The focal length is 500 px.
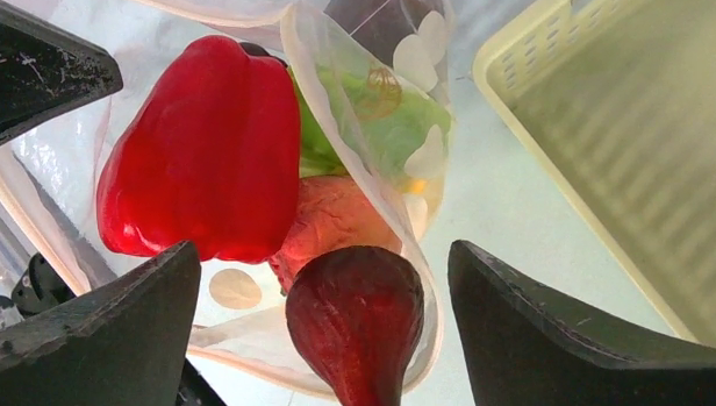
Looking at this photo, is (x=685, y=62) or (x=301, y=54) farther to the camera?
(x=685, y=62)

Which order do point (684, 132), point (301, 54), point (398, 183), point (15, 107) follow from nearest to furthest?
point (301, 54)
point (15, 107)
point (398, 183)
point (684, 132)

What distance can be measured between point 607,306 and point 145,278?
0.981ft

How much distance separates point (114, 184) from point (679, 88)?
1.063 ft

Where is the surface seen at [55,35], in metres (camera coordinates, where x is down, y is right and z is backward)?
(-0.053, -0.097, -0.151)

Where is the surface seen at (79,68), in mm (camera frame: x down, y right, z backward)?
(-45, -93, -160)

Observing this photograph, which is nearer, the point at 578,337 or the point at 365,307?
the point at 578,337

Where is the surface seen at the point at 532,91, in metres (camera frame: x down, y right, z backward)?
(-0.075, 0.116, -0.340)

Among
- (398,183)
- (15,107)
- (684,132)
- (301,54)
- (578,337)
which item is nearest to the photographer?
(578,337)

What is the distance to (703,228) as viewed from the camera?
1.009 feet

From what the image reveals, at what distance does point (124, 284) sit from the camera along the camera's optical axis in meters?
0.104

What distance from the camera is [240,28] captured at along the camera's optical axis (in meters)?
0.125

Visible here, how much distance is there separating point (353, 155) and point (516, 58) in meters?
0.185

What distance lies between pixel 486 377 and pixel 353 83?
9.6cm

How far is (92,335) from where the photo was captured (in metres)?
0.079

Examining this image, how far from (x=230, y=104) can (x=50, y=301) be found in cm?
35.9

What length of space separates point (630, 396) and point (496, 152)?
0.295 m

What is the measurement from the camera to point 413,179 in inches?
8.94

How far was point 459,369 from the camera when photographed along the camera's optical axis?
347 mm

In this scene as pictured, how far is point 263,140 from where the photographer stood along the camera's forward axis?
184mm

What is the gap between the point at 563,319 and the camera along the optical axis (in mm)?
90

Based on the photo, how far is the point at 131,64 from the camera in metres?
0.438

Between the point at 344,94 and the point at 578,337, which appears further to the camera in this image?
the point at 344,94
